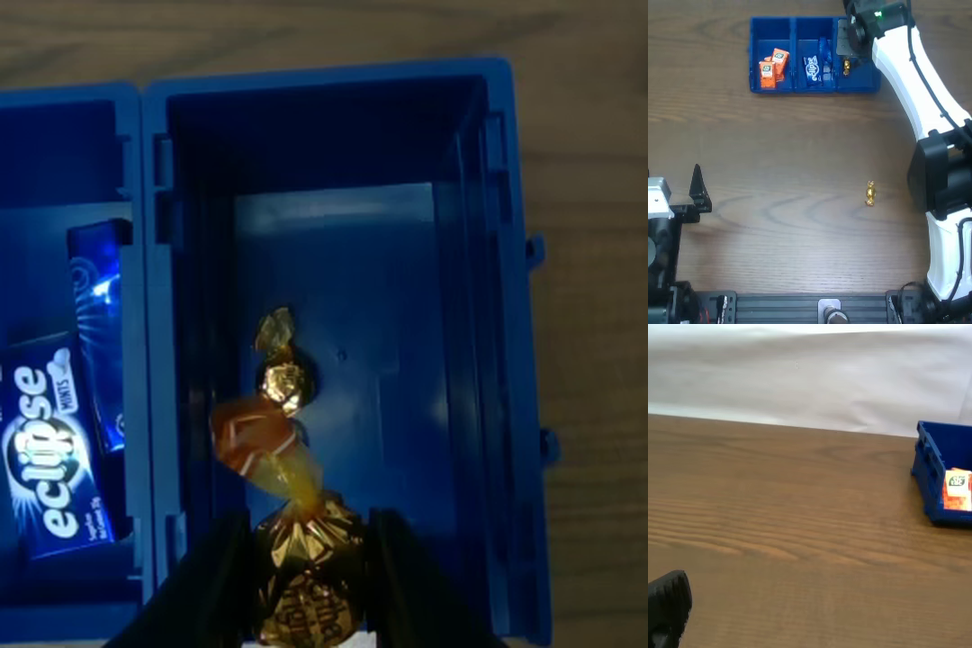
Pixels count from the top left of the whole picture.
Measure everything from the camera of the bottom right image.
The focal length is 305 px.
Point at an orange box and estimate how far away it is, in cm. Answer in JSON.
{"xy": [961, 489], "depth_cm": 37.7}
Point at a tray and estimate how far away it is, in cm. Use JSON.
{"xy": [931, 489], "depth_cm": 38.6}
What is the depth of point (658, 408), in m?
0.611
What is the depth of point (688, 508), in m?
0.377
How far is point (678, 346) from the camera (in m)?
0.542
